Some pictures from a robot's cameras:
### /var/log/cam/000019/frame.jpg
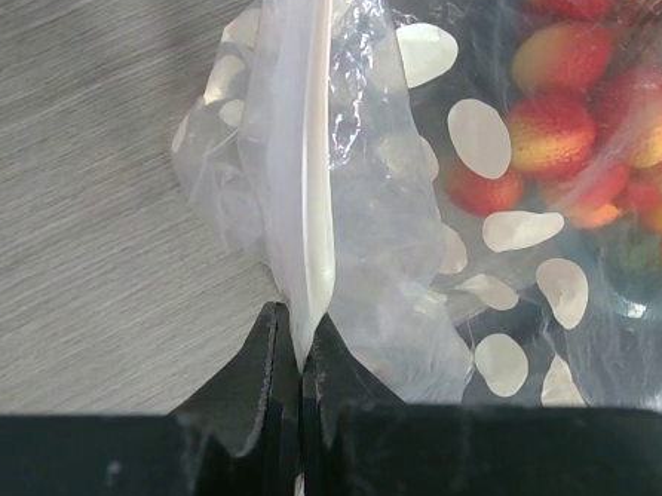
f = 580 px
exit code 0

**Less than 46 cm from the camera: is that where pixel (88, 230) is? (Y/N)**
Y

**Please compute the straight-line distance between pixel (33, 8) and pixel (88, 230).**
Approximately 10.9 cm

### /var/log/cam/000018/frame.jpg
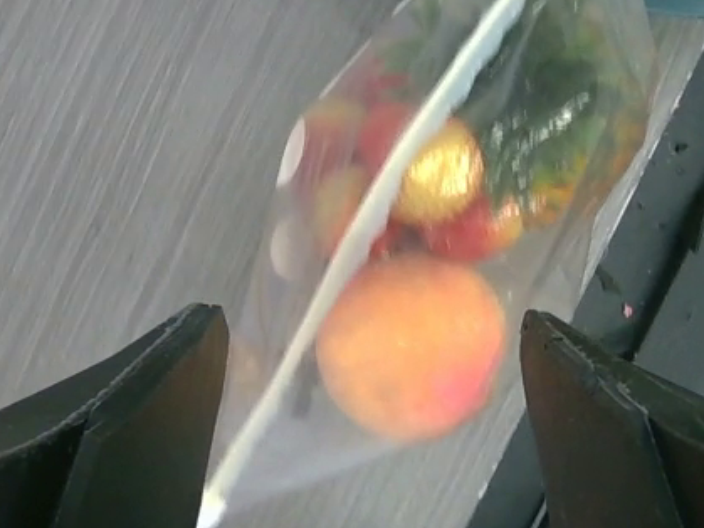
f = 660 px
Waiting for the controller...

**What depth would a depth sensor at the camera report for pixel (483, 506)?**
Approximately 38.7 cm

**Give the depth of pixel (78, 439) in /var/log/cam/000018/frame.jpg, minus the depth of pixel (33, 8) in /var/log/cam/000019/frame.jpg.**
-17.9 cm

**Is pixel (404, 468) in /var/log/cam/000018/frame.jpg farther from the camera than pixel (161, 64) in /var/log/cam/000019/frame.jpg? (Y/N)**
Y

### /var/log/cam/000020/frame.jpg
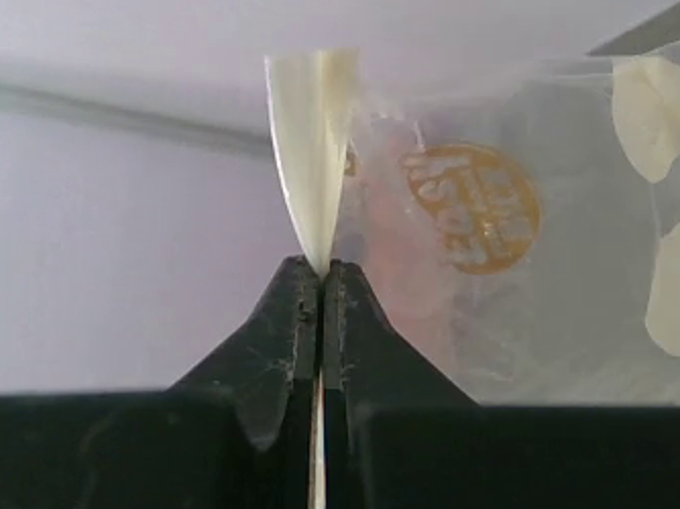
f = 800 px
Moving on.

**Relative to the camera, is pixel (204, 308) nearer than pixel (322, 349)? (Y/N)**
N

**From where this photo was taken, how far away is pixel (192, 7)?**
Approximately 66.2 cm

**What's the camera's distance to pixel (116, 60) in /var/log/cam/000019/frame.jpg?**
Approximately 28.0 cm

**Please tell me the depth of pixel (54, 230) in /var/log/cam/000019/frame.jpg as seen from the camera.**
Approximately 29.1 cm

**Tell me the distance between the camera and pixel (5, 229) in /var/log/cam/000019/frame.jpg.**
Approximately 28.3 cm

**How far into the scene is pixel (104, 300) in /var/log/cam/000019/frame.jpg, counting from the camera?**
Approximately 31.0 cm

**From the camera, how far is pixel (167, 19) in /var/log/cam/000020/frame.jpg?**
Approximately 69.3 cm

